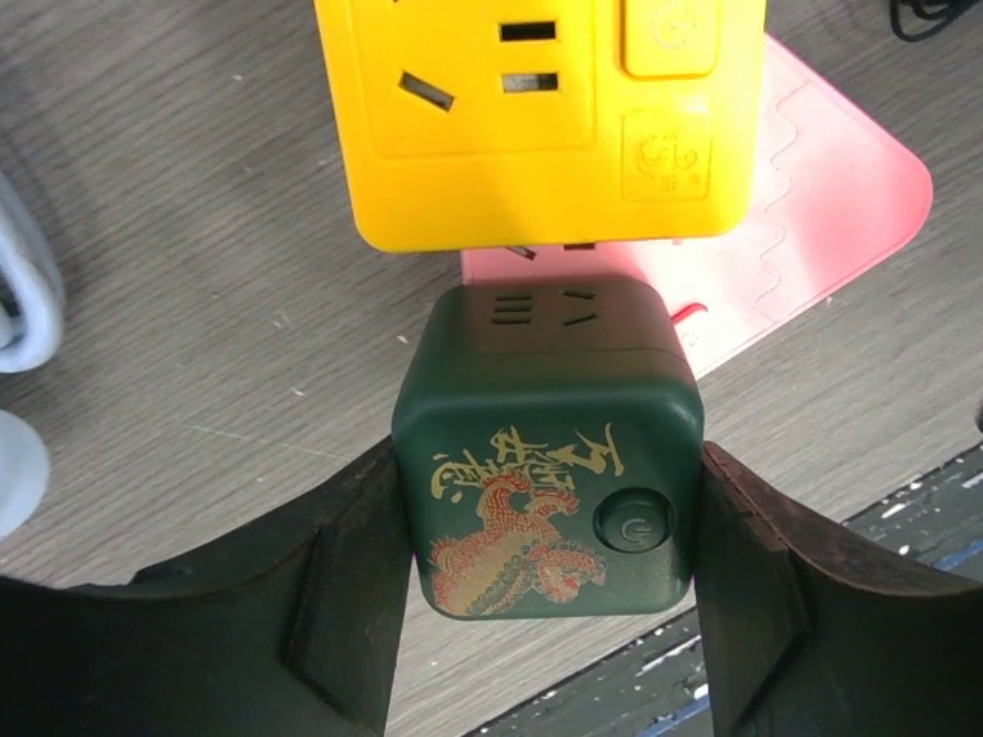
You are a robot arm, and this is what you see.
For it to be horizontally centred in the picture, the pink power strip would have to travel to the left.
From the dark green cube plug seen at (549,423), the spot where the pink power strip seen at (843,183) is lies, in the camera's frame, 7.0 cm right, 5.4 cm up and 4.6 cm forward.
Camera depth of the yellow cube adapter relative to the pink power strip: closer.
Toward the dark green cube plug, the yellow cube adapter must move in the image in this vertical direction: down.
